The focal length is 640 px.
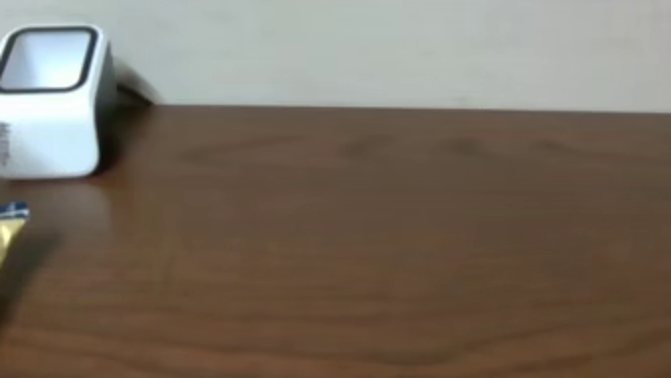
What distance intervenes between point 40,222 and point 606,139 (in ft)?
1.474

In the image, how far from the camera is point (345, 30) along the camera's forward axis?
56.2cm

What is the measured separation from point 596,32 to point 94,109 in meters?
0.417

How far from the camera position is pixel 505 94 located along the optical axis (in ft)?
1.930

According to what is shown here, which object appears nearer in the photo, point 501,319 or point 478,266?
point 501,319

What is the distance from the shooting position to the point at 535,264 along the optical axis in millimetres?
394

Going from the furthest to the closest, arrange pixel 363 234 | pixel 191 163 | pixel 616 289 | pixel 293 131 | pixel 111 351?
pixel 293 131 > pixel 191 163 > pixel 363 234 > pixel 616 289 > pixel 111 351

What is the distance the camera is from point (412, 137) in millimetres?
548

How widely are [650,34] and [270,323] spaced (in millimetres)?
426

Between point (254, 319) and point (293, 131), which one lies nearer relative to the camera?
point (254, 319)

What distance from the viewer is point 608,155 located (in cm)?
52.0

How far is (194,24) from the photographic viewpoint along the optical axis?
0.562 metres

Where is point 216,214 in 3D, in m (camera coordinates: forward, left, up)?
(0.441, 0.081, -0.018)

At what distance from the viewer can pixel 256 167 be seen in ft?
1.644

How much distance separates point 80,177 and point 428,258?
269mm

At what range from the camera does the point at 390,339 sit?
0.337 m

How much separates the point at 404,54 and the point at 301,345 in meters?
0.321

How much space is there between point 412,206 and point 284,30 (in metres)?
0.211

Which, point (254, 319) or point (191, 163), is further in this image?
point (191, 163)

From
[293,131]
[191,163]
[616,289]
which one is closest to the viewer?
[616,289]

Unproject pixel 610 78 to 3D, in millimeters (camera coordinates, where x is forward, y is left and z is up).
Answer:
(578, -247, 99)

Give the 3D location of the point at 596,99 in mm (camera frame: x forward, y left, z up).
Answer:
(590, -240, 81)

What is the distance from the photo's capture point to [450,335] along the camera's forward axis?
34.0 cm
